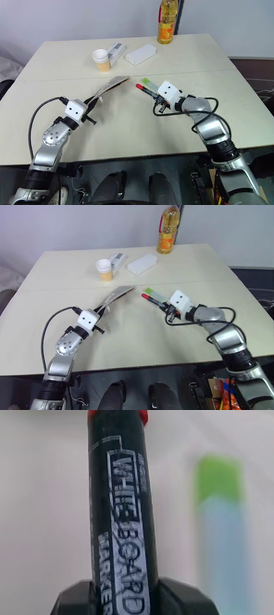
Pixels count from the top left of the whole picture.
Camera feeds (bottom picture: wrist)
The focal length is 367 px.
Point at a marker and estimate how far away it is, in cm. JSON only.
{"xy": [120, 533], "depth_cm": 9.1}
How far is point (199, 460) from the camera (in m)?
0.250
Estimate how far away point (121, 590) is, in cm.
8.4
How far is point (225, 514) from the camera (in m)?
0.215
